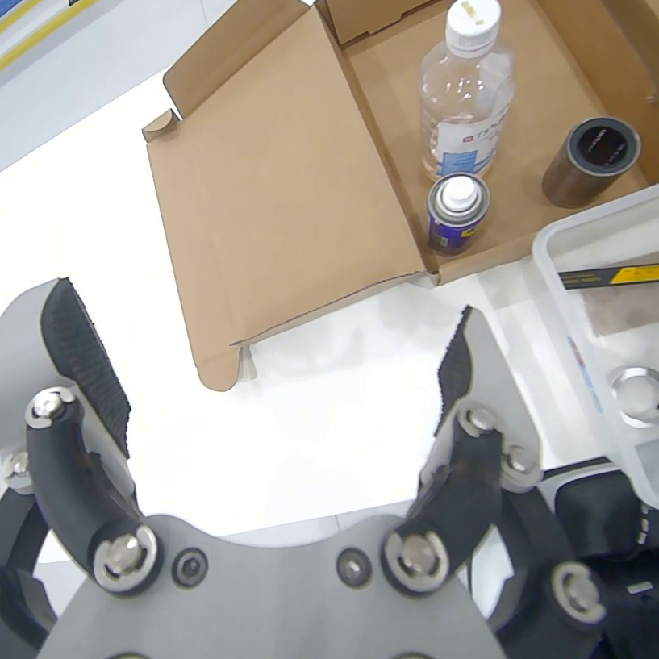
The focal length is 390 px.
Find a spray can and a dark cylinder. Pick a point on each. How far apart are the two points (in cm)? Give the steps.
Spray can: pixel (458, 213), depth ≈ 28.3 cm
Dark cylinder: pixel (591, 168), depth ≈ 28.3 cm
Gap in the image plane ≈ 11.1 cm
Depth gap = 28.3 − 28.3 = 0.0 cm
Total distance = √(gap in the image plane² + depth gap²) = √(11.1² + 0.0²) = 11.1 cm
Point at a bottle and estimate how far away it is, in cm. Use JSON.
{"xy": [466, 101], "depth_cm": 25.7}
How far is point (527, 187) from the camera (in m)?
0.360
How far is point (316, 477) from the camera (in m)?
0.389
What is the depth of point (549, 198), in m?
0.346
